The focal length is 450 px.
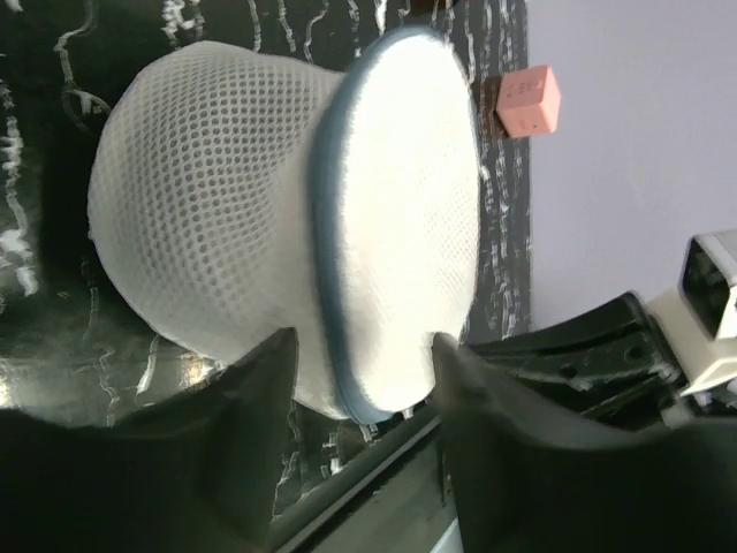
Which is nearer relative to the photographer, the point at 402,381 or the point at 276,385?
the point at 276,385

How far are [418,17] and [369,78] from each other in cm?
32.9

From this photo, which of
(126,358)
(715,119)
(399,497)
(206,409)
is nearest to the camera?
(206,409)

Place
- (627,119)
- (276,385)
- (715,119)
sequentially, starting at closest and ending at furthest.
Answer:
(276,385), (715,119), (627,119)

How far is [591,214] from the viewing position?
0.702m

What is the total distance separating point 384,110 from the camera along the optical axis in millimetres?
150

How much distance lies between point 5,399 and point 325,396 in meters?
0.132

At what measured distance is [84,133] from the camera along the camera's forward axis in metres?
0.195

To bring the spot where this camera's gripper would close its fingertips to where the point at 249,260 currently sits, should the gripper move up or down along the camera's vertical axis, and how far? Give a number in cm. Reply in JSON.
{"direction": "up", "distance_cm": 2.6}

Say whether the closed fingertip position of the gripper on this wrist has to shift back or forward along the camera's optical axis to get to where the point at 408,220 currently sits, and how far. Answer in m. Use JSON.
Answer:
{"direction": "forward", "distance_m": 0.029}

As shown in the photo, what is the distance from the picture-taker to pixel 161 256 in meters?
0.163

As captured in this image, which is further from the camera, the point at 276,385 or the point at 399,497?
the point at 399,497

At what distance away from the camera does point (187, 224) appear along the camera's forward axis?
155 millimetres

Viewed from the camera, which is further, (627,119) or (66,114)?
(627,119)

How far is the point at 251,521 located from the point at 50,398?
5.89 inches

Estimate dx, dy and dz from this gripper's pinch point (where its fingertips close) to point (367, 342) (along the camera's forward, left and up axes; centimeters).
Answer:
(0.5, -0.1, -0.2)

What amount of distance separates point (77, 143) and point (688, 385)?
12.05 inches

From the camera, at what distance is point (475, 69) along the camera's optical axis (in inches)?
20.10

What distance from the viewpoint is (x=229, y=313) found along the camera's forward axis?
155 millimetres

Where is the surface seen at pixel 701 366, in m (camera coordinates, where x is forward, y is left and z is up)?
(0.216, -0.161, -0.042)

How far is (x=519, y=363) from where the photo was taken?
0.245 meters

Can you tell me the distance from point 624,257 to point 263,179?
2.261 feet

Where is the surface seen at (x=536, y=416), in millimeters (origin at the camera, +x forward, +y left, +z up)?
(78, -29, -24)

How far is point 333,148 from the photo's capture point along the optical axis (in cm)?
12.9

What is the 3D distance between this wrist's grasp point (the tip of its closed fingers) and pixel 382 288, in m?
0.021

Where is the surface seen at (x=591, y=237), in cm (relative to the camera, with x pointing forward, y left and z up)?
(70.9, -35.1, 6.8)

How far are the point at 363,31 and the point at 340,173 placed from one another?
0.269 metres
